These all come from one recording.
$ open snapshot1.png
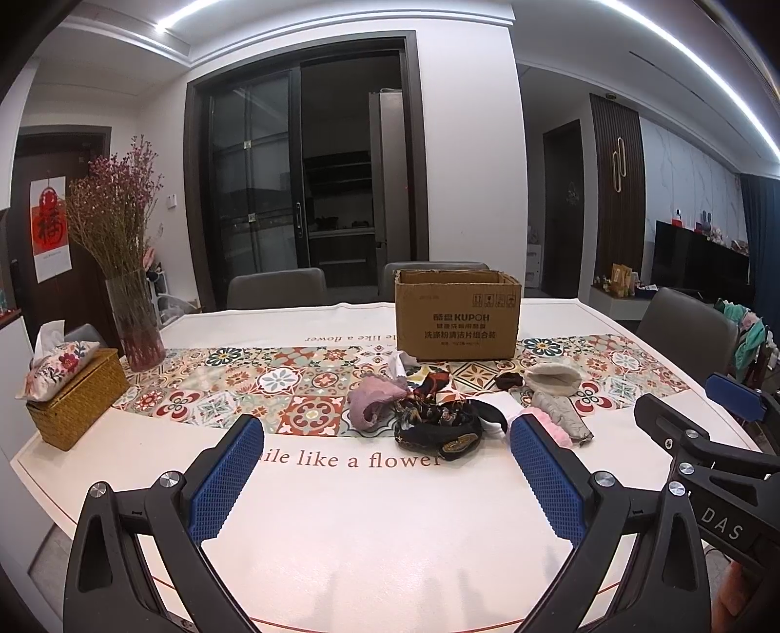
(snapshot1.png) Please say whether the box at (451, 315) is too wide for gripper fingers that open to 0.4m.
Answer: no
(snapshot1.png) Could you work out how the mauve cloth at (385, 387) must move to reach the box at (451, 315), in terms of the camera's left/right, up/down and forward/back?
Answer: right by 0.118m / up by 0.116m / forward by 0.079m
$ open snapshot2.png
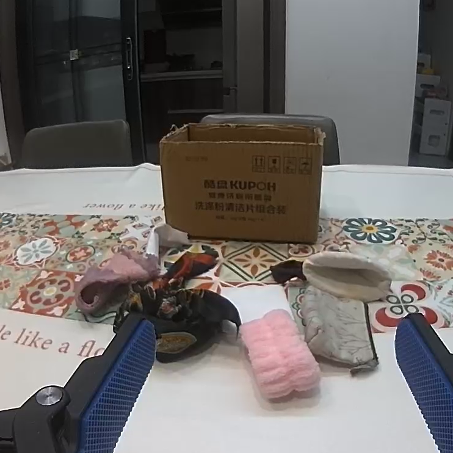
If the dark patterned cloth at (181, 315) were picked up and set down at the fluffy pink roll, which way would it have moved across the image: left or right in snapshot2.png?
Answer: right
